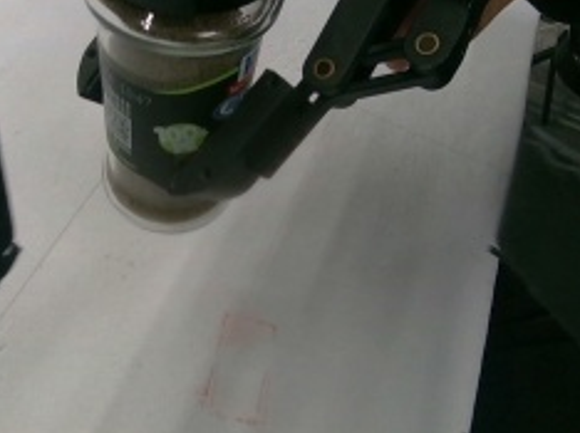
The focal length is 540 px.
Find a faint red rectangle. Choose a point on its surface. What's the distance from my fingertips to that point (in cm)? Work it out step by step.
Where the fingertips would meet: pixel (247, 172), depth ≈ 10.8 cm
Faint red rectangle: pixel (236, 374), depth ≈ 22.8 cm
Forward = object depth - fingertip depth = 22.8 - 10.8 = 12.0 cm
Right of the fingertips ≈ 0.1 cm
Down from the fingertips ≈ 8.1 cm
Straight-line distance = sqrt(forward^2 + right^2 + down^2) = sqrt(12.0^2 + 0.1^2 + 8.1^2) = 14.5 cm
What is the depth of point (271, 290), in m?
0.25
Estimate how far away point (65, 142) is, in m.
0.28
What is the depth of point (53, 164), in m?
0.27
